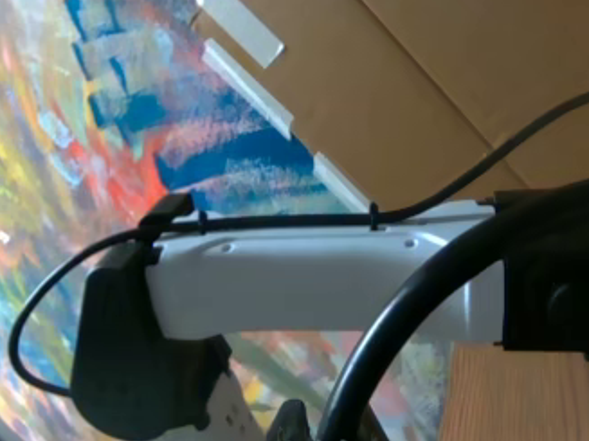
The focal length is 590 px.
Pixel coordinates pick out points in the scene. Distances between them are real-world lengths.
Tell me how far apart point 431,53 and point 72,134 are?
0.656 meters

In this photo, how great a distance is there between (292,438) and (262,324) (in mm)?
218

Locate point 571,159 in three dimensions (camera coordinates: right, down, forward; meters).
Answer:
(0.369, -0.081, 0.768)

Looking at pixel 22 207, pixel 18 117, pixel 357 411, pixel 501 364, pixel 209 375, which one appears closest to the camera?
pixel 357 411

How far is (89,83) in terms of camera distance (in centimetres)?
99.0

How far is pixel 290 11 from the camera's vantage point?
31.36 inches

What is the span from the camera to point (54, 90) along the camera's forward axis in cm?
102.4

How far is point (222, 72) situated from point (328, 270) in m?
0.673

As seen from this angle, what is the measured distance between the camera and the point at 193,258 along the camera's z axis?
28.1 cm

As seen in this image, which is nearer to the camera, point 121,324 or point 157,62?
point 121,324

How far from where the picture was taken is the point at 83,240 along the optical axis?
121.2 centimetres

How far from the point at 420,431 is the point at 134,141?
0.775 meters

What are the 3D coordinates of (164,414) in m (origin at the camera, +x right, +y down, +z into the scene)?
(-0.069, 0.104, 0.313)

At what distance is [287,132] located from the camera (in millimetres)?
902

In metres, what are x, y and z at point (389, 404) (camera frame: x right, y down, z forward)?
(0.188, 0.360, 1.135)

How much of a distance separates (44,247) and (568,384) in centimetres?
106.2

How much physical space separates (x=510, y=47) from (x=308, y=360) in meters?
0.721

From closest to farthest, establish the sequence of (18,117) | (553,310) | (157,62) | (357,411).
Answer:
(357,411) < (553,310) < (157,62) < (18,117)

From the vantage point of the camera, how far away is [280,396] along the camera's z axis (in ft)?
4.197

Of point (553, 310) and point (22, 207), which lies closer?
point (553, 310)

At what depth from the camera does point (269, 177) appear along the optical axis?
0.964 metres

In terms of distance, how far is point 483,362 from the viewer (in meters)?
0.772
